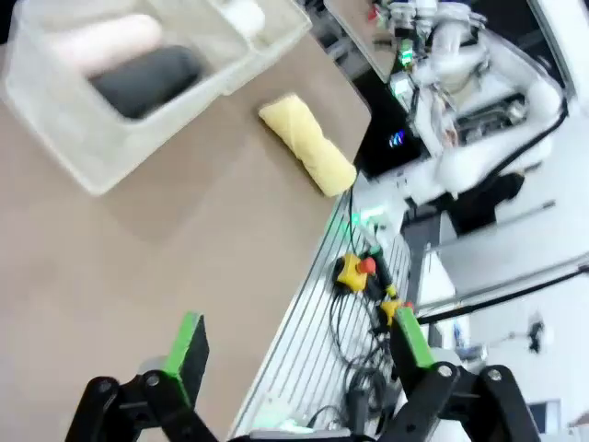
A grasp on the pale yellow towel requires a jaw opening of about 6.5 cm.
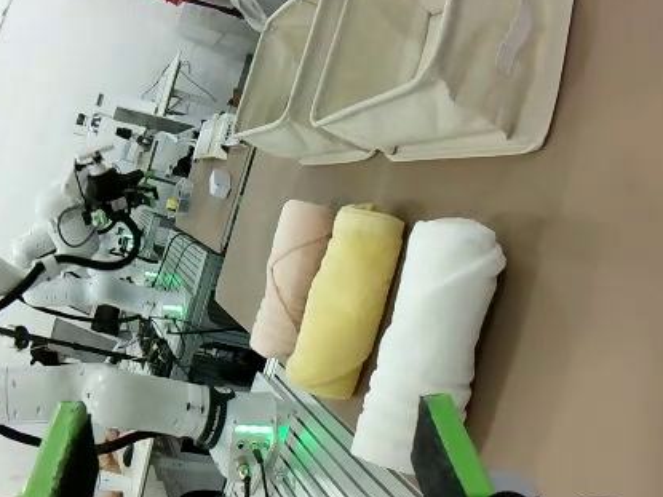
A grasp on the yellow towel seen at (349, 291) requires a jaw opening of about 8.6 cm.
